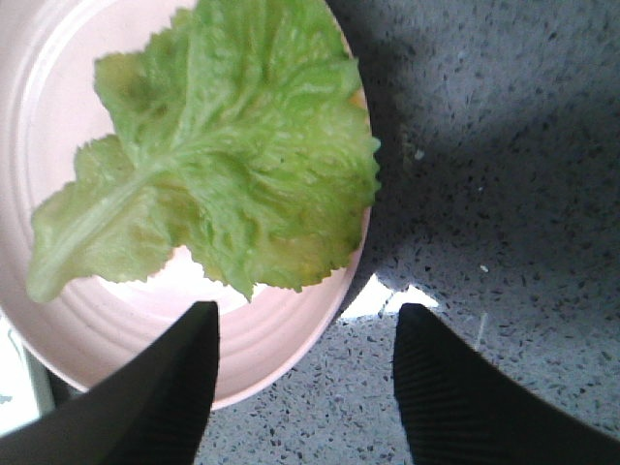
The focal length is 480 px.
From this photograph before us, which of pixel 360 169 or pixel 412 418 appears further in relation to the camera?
pixel 360 169

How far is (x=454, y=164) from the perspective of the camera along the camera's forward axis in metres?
0.177

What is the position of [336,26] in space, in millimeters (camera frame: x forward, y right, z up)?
(154, 8, 61)

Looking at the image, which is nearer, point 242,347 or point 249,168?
point 249,168

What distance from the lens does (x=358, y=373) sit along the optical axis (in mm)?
197

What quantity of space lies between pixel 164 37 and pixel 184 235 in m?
0.084

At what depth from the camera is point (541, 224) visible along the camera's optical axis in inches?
6.65

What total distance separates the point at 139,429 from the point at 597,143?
0.161 m

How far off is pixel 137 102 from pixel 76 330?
0.357ft

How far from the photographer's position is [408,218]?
7.29 inches

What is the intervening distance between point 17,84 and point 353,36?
156 millimetres

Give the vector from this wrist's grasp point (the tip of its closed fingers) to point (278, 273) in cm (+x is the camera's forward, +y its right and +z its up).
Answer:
(4.8, -1.1, 1.1)

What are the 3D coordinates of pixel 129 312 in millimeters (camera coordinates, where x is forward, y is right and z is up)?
(226, -85, -44)

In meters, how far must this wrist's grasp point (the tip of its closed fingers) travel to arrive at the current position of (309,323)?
0.066

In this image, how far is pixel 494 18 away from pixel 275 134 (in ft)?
0.282

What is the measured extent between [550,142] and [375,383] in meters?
0.112

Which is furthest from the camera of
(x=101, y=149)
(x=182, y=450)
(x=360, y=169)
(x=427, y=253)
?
(x=101, y=149)

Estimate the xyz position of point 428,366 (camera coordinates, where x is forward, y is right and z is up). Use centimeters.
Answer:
(9.5, 2.3, -2.9)

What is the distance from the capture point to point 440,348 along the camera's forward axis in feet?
0.307

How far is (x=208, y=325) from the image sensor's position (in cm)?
10.4

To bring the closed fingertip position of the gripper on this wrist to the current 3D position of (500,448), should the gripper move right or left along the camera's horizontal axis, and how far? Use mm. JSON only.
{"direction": "right", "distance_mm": 25}

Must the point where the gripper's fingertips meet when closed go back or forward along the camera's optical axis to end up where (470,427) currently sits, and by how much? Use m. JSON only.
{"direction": "back", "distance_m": 0.046}

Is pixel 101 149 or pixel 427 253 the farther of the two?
pixel 101 149

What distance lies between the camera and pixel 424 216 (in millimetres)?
183

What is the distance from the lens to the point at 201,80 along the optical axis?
17.3cm

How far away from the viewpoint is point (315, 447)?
8.17 inches

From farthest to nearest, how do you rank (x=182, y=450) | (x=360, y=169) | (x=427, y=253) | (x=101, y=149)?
(x=101, y=149) → (x=427, y=253) → (x=360, y=169) → (x=182, y=450)
